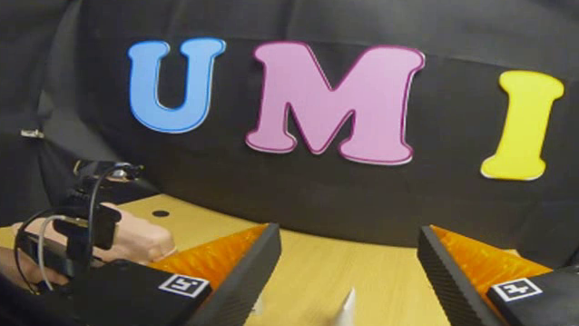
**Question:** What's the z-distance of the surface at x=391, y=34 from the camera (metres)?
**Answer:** 0.493

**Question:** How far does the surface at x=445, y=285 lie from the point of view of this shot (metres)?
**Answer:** 0.091

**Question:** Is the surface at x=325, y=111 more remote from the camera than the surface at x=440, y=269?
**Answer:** yes

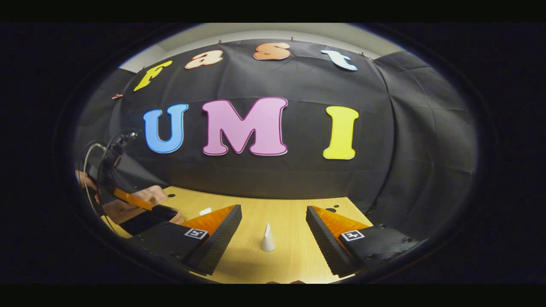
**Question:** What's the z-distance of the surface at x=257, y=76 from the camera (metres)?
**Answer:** 0.448

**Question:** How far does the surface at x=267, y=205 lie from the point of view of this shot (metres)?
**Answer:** 0.591

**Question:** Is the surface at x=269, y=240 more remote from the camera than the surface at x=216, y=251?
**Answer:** yes

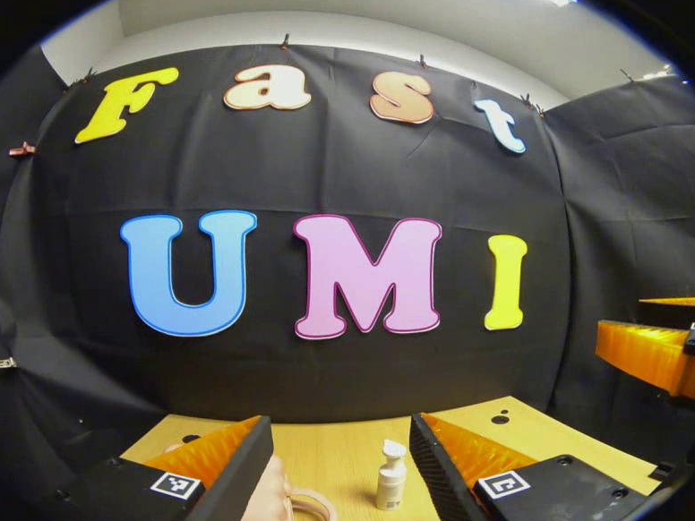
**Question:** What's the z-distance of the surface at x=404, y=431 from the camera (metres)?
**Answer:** 0.638

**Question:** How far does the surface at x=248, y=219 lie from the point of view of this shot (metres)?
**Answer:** 0.622

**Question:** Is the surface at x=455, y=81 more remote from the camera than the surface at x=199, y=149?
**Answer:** yes

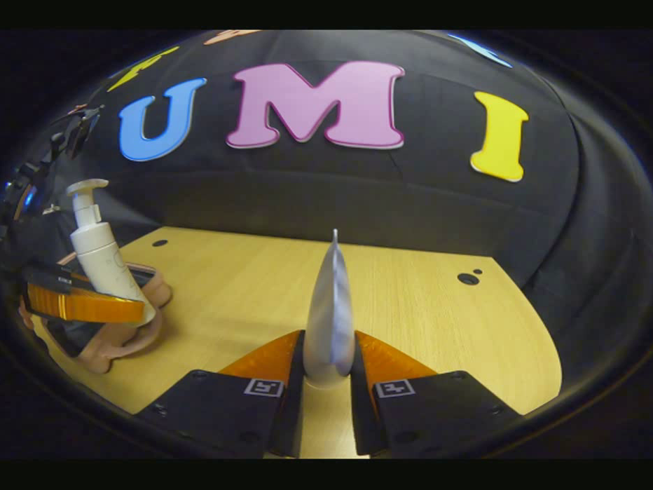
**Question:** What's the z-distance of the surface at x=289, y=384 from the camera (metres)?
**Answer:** 0.070

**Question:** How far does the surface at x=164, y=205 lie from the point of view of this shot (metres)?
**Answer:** 0.542

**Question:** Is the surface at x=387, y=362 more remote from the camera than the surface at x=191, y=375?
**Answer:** yes

